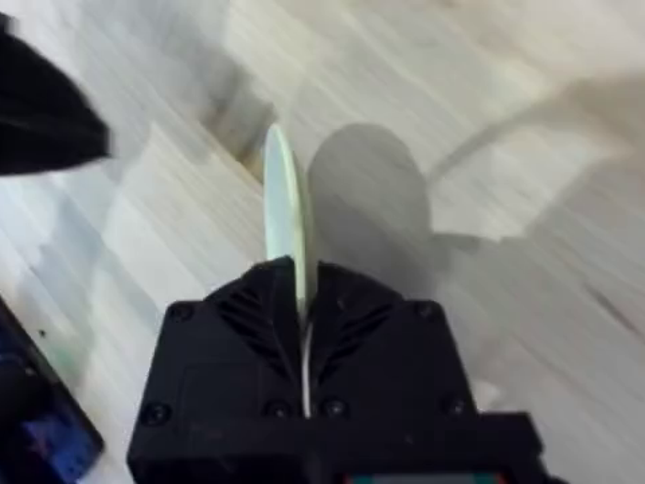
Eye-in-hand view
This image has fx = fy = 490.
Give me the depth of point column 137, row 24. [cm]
33.8 centimeters

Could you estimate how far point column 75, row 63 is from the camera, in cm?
37.2 centimeters

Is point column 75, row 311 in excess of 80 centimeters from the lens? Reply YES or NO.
NO

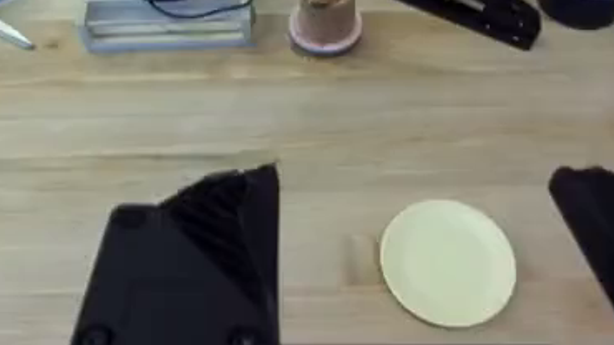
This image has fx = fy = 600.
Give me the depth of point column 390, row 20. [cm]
67.9 centimeters

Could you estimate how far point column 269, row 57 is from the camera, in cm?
65.0 centimeters

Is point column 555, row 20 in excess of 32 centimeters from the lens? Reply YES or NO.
YES

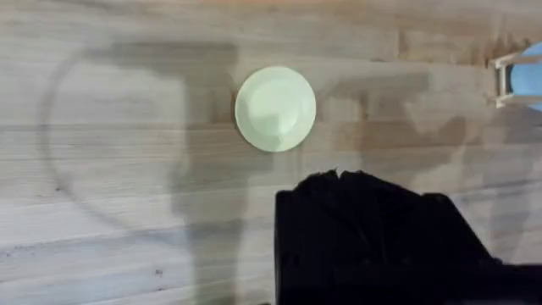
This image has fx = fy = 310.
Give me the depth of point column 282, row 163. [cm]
44.1 centimeters

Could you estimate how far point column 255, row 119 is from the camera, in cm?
41.2 centimeters

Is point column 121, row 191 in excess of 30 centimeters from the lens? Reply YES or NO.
YES

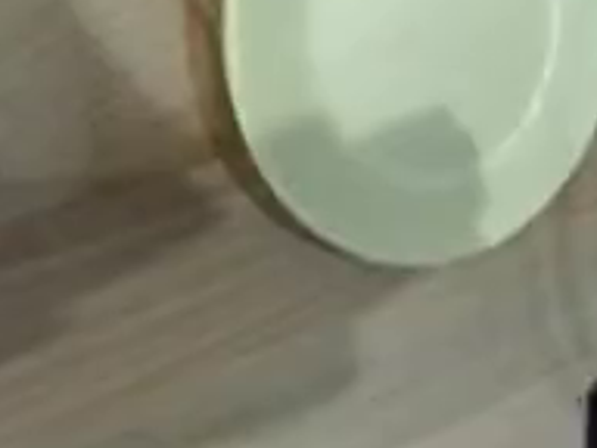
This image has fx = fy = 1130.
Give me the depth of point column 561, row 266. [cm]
32.0 centimeters

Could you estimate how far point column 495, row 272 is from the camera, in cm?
30.8 centimeters

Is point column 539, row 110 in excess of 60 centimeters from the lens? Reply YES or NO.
NO

